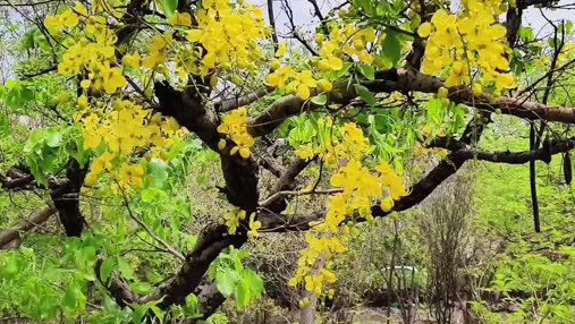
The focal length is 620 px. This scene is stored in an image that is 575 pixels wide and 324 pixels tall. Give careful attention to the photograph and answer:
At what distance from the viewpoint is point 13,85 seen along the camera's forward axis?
5.56ft

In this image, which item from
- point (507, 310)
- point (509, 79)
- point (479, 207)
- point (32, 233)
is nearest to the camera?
point (509, 79)

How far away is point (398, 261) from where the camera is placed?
9.46 m

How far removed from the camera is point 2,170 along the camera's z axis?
2380 millimetres

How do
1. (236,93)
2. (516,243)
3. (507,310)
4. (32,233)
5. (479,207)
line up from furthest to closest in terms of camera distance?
(507,310) → (479,207) → (516,243) → (32,233) → (236,93)

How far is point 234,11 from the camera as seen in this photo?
102 centimetres

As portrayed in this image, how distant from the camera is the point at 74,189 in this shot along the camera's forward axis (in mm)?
2073

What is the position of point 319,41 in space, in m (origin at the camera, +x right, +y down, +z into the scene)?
(0.06, -0.21, 1.10)

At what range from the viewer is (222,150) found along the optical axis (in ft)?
4.57

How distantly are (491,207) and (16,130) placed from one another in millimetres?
6730

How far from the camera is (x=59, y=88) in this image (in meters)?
2.00

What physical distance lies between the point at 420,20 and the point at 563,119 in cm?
33

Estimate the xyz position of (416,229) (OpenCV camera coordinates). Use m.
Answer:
(1.83, 0.95, 8.89)

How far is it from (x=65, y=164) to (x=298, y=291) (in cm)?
464

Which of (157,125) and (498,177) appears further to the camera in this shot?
(498,177)

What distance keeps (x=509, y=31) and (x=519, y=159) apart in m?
0.36

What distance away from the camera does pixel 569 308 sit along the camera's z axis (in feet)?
14.2

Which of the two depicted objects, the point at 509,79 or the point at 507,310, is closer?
the point at 509,79

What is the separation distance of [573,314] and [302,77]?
4.02 meters

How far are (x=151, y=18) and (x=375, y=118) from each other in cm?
56

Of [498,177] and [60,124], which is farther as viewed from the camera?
[498,177]

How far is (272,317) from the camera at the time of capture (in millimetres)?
10358

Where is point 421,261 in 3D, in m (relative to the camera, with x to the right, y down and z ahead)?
(2.00, 1.48, 9.42)
